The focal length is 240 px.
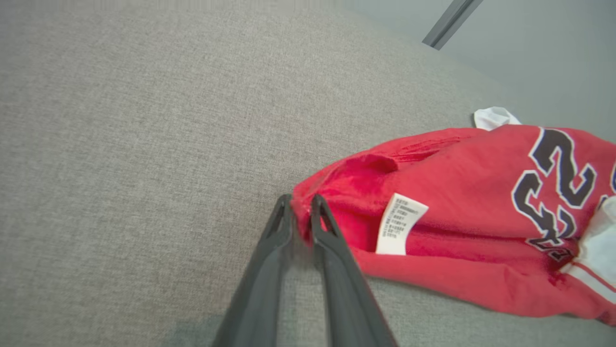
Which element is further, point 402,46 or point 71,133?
point 402,46

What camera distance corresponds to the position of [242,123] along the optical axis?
0.168m

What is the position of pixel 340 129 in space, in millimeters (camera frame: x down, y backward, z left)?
(-45, -194, -26)

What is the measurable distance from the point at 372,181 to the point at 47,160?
0.184m

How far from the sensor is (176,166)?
0.463 ft

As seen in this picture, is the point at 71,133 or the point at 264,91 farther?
the point at 264,91

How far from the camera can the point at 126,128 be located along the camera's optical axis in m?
0.141

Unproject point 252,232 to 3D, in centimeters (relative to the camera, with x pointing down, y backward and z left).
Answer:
(2.9, -13.9, 3.3)

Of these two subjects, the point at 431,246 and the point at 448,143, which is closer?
the point at 431,246

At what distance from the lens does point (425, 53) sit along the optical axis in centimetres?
33.4

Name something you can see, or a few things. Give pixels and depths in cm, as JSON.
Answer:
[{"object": "care label", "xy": [400, 224], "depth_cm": 12.8}]

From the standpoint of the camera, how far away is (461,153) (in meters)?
0.162

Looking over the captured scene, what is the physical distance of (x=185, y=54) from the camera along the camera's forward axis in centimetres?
18.2

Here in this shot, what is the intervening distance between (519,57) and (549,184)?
2.350 ft

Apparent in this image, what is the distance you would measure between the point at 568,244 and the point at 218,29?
362 mm

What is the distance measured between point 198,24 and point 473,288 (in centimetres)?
30.4

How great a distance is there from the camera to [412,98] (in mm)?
250

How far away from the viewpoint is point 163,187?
13.4 centimetres
